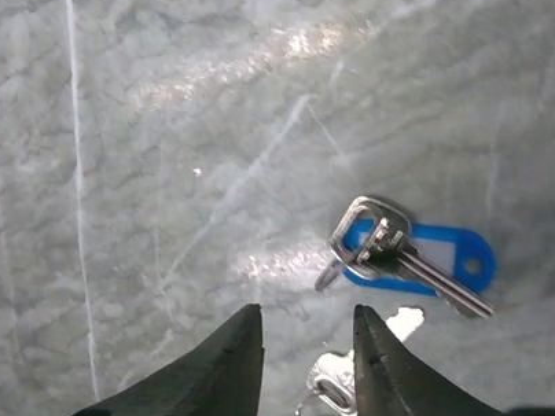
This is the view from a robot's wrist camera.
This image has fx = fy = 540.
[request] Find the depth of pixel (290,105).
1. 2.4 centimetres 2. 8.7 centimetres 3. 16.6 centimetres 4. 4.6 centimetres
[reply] 3
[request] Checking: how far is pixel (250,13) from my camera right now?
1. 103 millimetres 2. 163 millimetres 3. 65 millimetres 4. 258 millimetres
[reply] 2
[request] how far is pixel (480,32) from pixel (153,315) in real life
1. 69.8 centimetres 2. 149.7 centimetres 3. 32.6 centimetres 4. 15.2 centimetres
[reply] 4
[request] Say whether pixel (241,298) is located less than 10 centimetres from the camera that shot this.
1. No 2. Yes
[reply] 1
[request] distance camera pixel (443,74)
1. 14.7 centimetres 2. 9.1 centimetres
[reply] 1
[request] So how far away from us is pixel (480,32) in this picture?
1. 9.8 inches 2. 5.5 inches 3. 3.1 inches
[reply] 2
